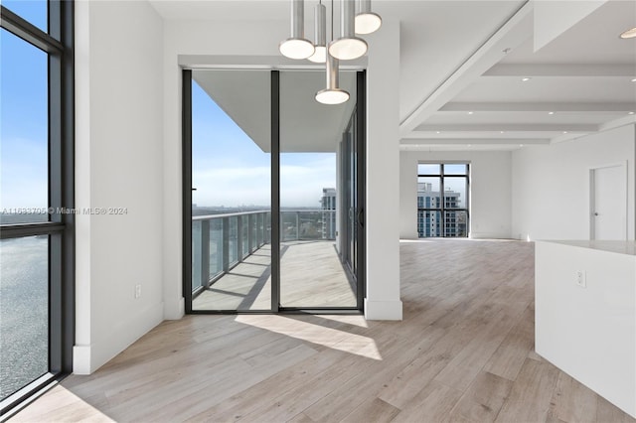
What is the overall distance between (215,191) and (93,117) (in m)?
1.25

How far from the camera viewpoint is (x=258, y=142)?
3098mm

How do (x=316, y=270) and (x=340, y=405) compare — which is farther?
(x=316, y=270)

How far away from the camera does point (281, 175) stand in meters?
3.12

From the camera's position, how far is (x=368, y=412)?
1618 millimetres

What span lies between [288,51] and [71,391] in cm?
216

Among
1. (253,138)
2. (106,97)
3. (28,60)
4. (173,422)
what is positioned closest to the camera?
(173,422)

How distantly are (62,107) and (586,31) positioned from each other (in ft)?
12.7

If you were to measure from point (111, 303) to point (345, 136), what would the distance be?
2473mm

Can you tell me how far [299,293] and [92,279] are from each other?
176 cm

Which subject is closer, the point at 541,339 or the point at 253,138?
the point at 541,339

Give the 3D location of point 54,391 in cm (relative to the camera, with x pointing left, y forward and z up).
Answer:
(149, 180, -102)

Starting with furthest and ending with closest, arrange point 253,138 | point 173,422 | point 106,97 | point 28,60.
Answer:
point 253,138
point 106,97
point 28,60
point 173,422

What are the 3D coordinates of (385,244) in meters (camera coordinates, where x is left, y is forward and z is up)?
(-0.61, 2.92, -0.30)

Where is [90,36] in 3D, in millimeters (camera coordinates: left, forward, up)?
(1437, 2021, 1110)

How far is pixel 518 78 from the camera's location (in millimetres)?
4613

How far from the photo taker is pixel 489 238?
413 inches

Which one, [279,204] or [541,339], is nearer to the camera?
[541,339]

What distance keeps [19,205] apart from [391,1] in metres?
2.98

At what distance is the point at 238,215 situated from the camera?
3225 mm

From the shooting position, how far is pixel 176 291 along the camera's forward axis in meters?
2.96

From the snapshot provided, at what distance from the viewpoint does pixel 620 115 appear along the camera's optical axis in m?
6.15

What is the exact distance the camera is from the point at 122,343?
231 cm
